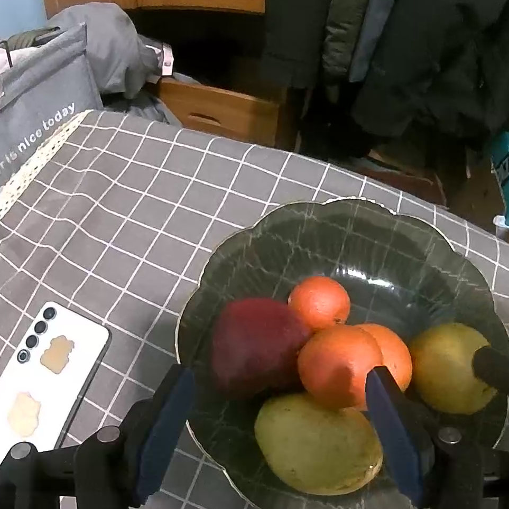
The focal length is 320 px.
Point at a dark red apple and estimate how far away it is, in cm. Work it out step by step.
Pixel: (257, 335)
Edges: (261, 297), (261, 391)
Size in pixels = 391 − 297 = 94 px
Real size ≈ 5.6 cm
Distance from the camera = focal length × real size ÷ size in pixels = 320 × 5.6 ÷ 94 = 19.1 cm
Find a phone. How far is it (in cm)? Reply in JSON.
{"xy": [40, 388], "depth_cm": 18.8}
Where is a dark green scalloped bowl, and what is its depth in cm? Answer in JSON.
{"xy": [404, 278], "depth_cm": 26.4}
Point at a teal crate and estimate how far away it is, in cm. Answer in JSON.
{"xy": [507, 145], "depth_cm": 44.7}
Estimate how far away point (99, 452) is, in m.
0.063
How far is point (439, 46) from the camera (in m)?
0.317
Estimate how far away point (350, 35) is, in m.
0.375
